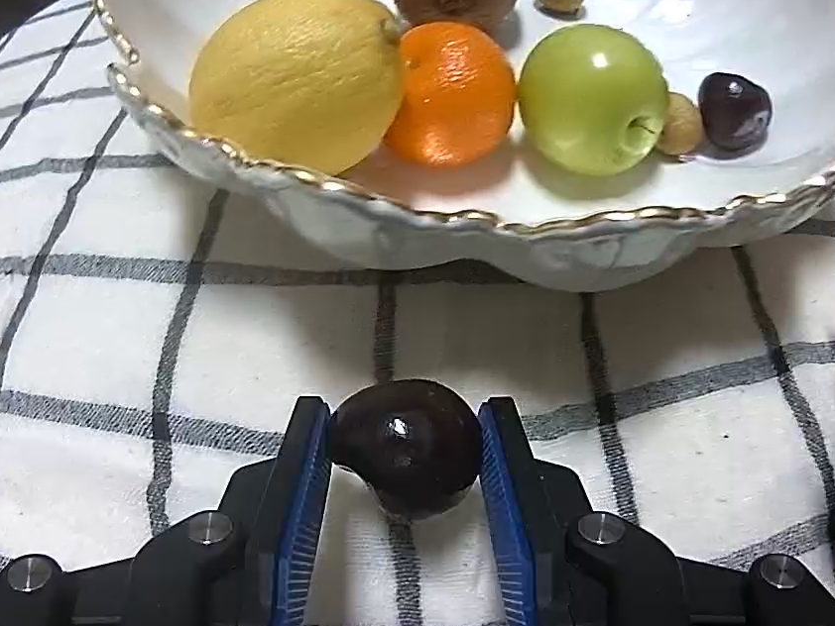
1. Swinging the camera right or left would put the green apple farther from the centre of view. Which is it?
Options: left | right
left
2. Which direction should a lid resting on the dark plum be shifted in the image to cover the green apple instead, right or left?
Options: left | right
right
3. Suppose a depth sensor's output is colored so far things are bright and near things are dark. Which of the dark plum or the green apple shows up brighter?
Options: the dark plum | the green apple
the green apple
